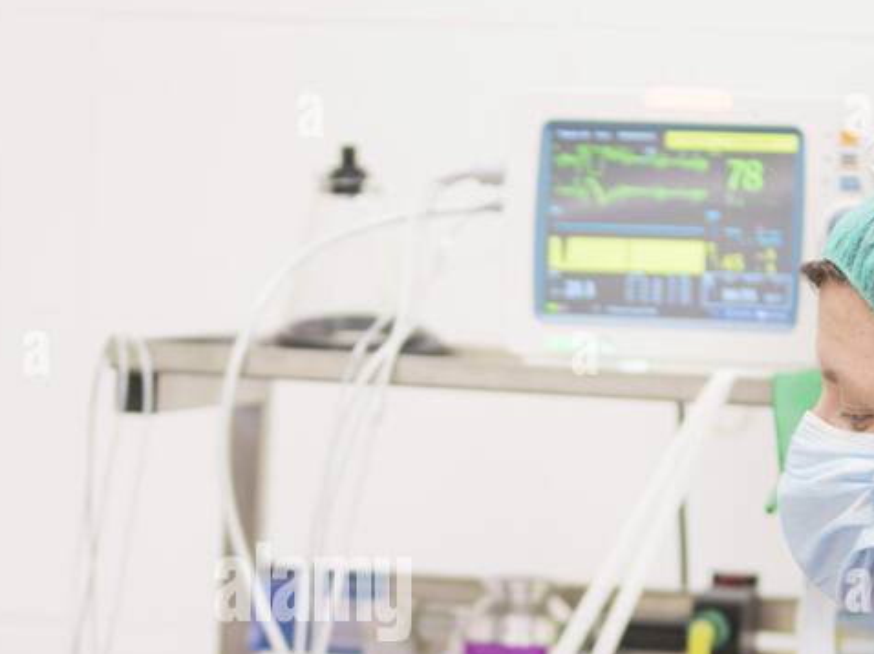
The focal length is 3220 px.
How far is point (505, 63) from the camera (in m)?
2.859
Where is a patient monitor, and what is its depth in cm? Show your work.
Location: (671, 227)
Endpoints: (520, 254), (862, 183)
Apparent size = sqrt((862 - 520)**2 + (254 - 183)**2) = 349 px
True size ~ 26.4 cm
Depth = focal length * true size / apparent size = 3220 * 26.4 / 349 = 243.6 cm
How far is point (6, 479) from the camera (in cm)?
297.8
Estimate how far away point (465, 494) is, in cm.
292.1
